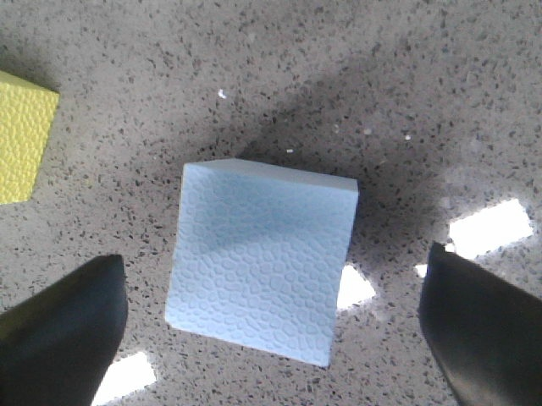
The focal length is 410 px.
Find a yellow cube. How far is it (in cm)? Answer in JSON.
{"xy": [27, 105], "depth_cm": 19.8}
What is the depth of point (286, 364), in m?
0.20
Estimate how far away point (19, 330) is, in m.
0.07
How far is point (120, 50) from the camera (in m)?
0.21
